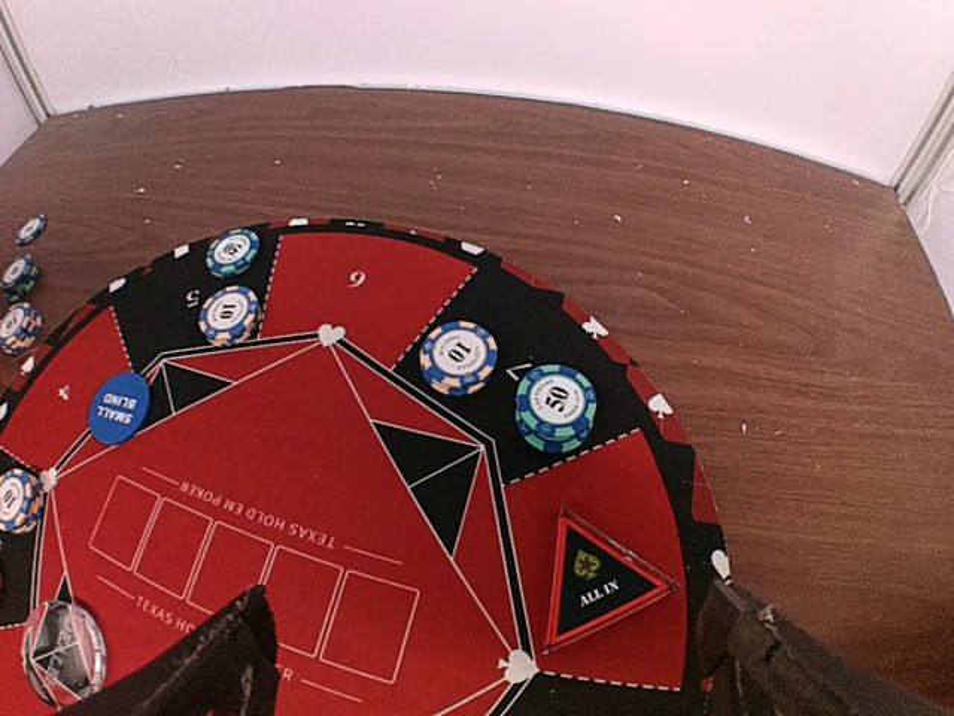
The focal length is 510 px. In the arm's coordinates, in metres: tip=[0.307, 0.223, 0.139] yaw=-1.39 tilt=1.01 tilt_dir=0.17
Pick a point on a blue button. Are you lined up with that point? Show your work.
Blue button: at (121, 403)
Spot straight below the gripper: (490, 642)
Gap right in the image ≈ -0.222 m
Gap up in the image ≈ 0.112 m
Image right, in the arm's axes = (cos(yaw), sin(yaw)) = (cos(-1.39), sin(-1.39)) = (0.180, -0.984)
Image up, in the arm's axes = (-sin(yaw), cos(yaw)) = (0.984, 0.180)
Move = gap right · image right + gap up · image up = -0.222 · (0.180, -0.984) + 0.112 · (0.984, 0.180) = (0.070, 0.239) m
New position = tip + move = (0.307, 0.223) + (0.070, 0.239) = (0.377, 0.462) m
Distance to move = √(0.070² + 0.239²) = 0.249 m
Lined up (within 0.02 m)? 0.249 ≥ 0.02, so no
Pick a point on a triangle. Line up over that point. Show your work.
Triangle: at (604, 582)
Spot straight below the gripper: (490, 642)
Gap right in the image ≈ 0.051 m
Gap up in the image ≈ 0.025 m
Image right, in the arm's axes = (cos(yaw), sin(yaw)) = (cos(-1.39), sin(-1.39)) = (0.180, -0.984)
Image up, in the arm's axes = (-sin(yaw), cos(yaw)) = (0.984, 0.180)
Move = gap right · image right + gap up · image up = 0.051 · (0.180, -0.984) + 0.025 · (0.984, 0.180) = (0.034, -0.046) m
New position = tip + move = (0.307, 0.223) + (0.034, -0.046) = (0.341, 0.177) m
Distance to move = √(0.034² + (-0.046)²) = 0.057 m
Already lined up (within 0.02 m)? 0.057 ≥ 0.02, so no
